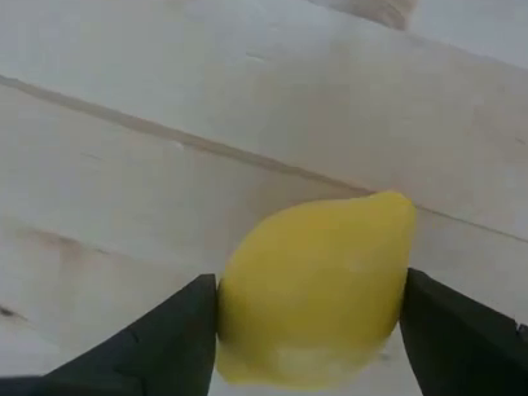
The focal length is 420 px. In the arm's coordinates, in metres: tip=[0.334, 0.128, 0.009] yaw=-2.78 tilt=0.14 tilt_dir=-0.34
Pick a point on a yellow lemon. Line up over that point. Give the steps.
Yellow lemon: pixel (312, 289)
Where the gripper would land: (309, 287)
Error right in the image ≈ 0.000 m
Error up in the image ≈ 0.009 m
Image right, in the arm's axes = (cos(yaw), sin(yaw)) = (cos(-2.78), sin(-2.78)) = (-0.935, -0.354)
Image up, in the arm's axes = (-sin(yaw), cos(yaw)) = (0.354, -0.935)
Move = error right × image right + error up × image up = 0.000 × (-0.935, -0.354) + 0.009 × (0.354, -0.935) = (0.003, -0.008) m
Goal = tip + move = (0.334, 0.128) + (0.003, -0.008) = (0.337, 0.120) m
Distance to move = √(0.003² + (-0.008)²) = 0.009 m
Lined up before the move (within 0.02 m)? 0.009 < 0.02, so yes
